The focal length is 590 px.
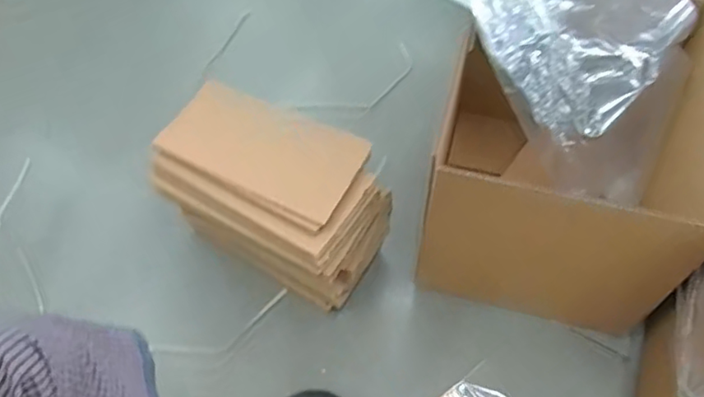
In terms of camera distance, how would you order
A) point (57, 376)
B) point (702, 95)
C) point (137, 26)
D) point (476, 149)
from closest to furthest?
point (57, 376) → point (702, 95) → point (476, 149) → point (137, 26)

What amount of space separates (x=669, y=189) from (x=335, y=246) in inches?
18.31

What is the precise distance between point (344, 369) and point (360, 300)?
0.11 m

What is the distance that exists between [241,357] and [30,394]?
1.595ft

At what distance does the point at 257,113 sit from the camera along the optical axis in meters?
0.83

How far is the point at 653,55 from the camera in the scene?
2.579 ft

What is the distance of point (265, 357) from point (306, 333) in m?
0.07

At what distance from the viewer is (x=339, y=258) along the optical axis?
75.2 centimetres

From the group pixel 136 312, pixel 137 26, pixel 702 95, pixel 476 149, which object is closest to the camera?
pixel 702 95

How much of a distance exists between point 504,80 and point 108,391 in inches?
24.58

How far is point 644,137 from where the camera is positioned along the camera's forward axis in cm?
84.6

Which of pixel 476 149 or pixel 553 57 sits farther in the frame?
pixel 476 149

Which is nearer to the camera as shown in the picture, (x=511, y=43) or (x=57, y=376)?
(x=57, y=376)

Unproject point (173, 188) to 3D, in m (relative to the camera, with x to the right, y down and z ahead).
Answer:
(-0.248, -0.014, 0.813)

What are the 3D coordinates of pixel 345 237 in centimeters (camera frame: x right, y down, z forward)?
(-0.9, 5.1, 76.3)

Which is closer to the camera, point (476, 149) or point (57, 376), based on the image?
point (57, 376)

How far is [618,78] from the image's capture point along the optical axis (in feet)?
2.62

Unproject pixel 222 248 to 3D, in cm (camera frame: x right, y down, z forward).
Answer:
(-21.2, 8.2, 96.0)

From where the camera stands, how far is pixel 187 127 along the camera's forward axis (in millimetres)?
831

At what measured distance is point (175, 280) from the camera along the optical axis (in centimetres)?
139.8

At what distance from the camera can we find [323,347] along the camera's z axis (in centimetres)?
86.0

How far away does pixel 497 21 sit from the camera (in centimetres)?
80.4

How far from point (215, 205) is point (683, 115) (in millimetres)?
636
